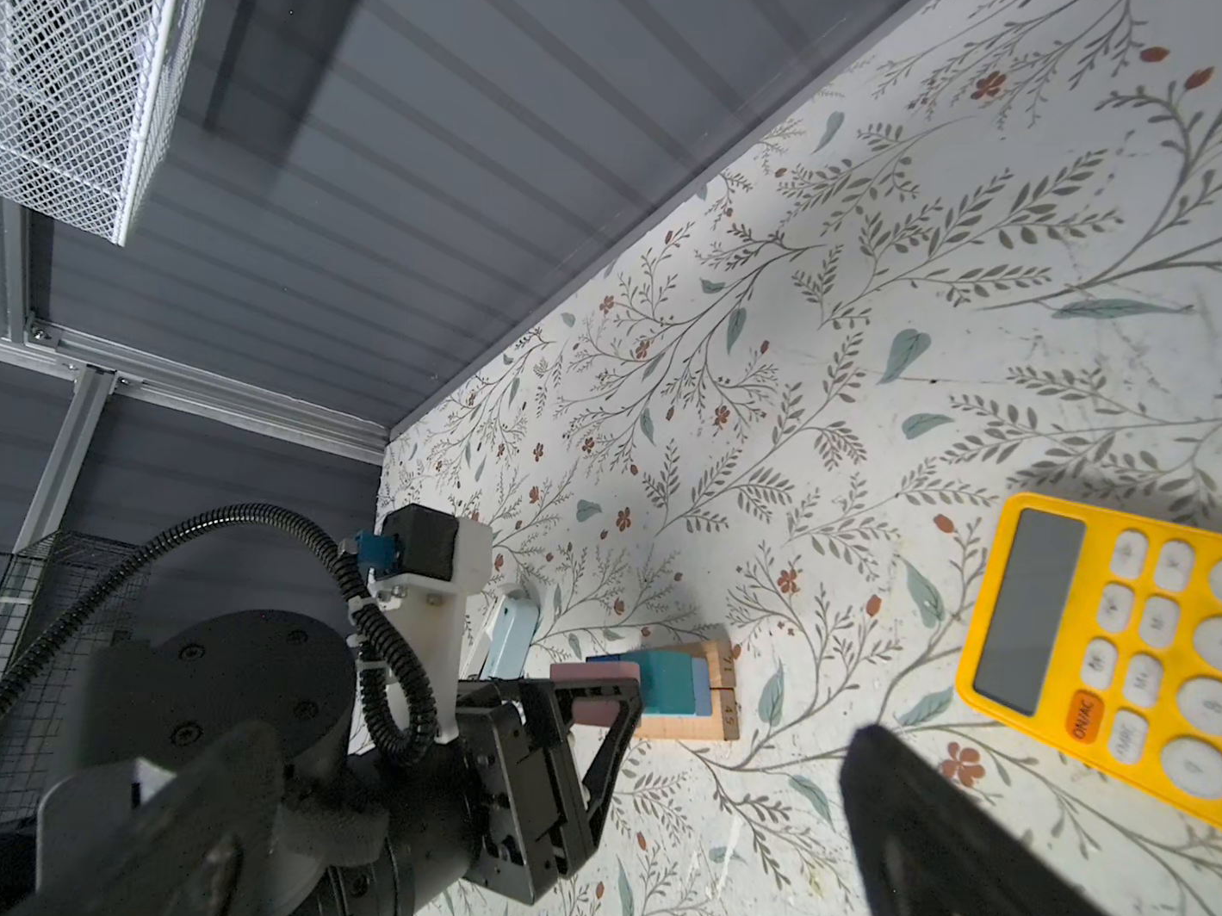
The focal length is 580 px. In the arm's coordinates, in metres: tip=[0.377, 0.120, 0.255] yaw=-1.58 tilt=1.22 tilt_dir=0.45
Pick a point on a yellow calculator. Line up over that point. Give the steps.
Yellow calculator: at (1207, 661)
Where the gripper would land: (1029, 769)
Offset right in the image ≈ 0.065 m
Offset up in the image ≈ 0.028 m
Image right, in the arm's axes = (cos(yaw), sin(yaw)) = (cos(-1.58), sin(-1.58)) = (-0.009, -1.000)
Image up, in the arm's axes = (-sin(yaw), cos(yaw)) = (1.000, -0.009)
Move = offset right × image right + offset up × image up = 0.065 × (-0.009, -1.000) + 0.028 × (1.000, -0.009) = (0.027, -0.065) m
Goal = tip + move = (0.377, 0.120) + (0.027, -0.065) = (0.404, 0.055) m
Length of the move = √(0.027² + (-0.065)²) = 0.070 m
Lined up to begin with (within 0.02 m)? 0.070 ≥ 0.02, so no
